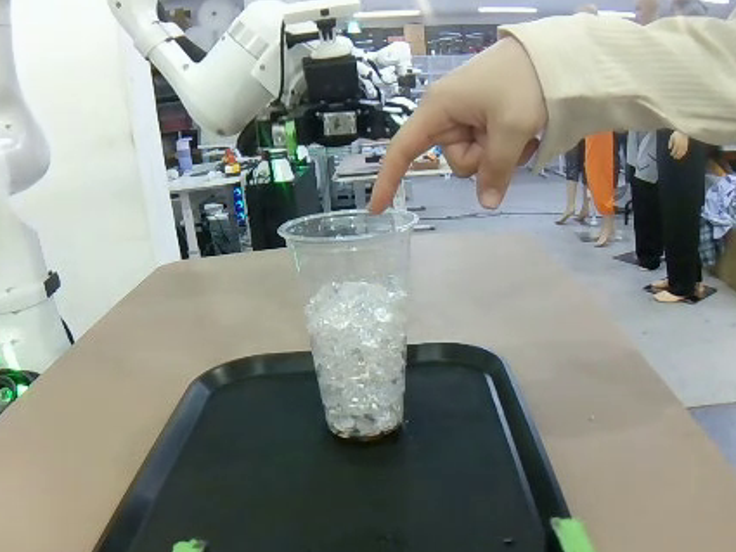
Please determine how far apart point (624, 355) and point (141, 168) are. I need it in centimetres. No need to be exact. 166 cm
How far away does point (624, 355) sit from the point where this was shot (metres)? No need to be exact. 0.47 m
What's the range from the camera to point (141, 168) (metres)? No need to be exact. 1.82 m
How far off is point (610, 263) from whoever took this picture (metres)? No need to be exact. 3.61 m
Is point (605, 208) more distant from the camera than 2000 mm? yes
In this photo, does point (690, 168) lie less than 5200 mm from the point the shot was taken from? yes
